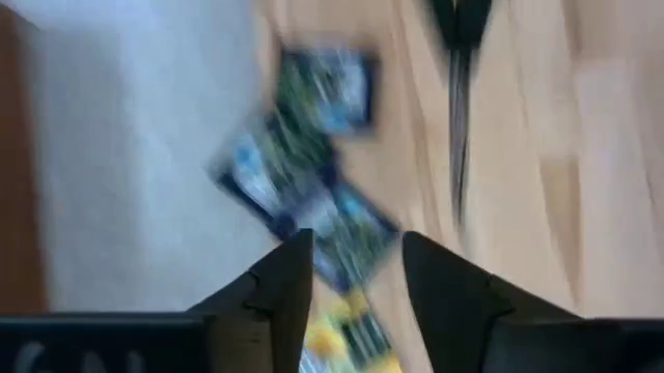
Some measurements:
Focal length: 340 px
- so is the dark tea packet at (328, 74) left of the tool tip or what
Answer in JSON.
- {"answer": true}
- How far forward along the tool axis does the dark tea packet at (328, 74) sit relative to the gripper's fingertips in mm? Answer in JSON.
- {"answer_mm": 166}
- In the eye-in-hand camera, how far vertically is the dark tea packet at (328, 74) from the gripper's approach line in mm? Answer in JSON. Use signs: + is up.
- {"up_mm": 51}
